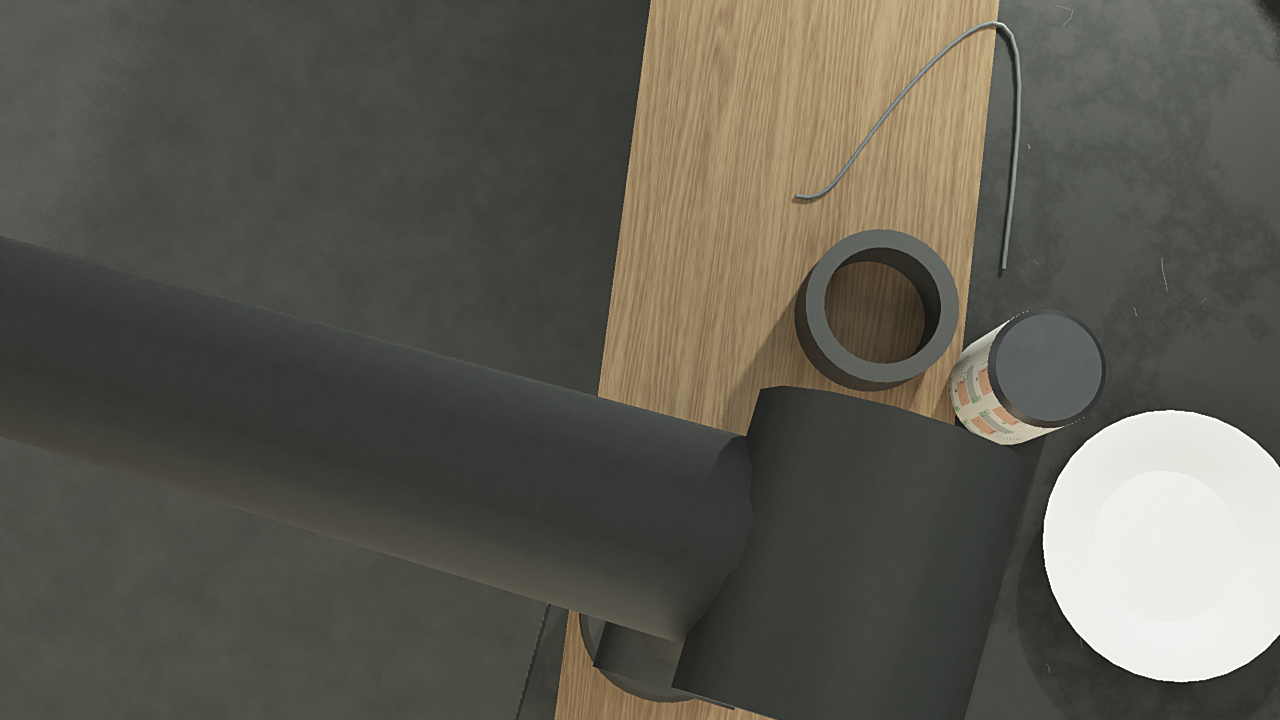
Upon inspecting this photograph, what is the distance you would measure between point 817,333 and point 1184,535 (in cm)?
28.4

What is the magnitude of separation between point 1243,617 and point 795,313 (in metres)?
0.355

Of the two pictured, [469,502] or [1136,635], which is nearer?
[469,502]

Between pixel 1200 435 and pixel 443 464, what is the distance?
0.833m

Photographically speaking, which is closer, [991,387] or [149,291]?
[149,291]

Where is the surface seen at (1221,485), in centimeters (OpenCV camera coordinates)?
(38.6, 8.3, 129.9)

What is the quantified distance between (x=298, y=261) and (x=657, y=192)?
88.3cm

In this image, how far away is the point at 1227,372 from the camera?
1.317 m

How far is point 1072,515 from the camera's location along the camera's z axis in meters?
1.282

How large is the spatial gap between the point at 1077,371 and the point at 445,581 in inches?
40.00

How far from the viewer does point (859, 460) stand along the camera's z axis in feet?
1.770

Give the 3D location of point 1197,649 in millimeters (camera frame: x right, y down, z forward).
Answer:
(364, 189, 1275)

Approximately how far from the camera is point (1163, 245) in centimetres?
132.7

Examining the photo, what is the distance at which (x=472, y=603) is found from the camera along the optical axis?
6.772 ft

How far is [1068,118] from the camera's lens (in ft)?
4.378

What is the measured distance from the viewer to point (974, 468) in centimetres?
54.3

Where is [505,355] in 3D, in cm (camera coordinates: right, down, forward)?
(-14.5, -0.5, 210.4)

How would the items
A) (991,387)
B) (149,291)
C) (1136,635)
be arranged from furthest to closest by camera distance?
(1136,635) > (991,387) > (149,291)

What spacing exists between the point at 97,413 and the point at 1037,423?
709mm

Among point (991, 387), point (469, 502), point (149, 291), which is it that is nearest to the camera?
point (469, 502)

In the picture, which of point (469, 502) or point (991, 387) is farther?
point (991, 387)

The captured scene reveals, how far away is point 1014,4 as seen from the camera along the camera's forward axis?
4.407 feet

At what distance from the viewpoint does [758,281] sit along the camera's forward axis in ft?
4.269
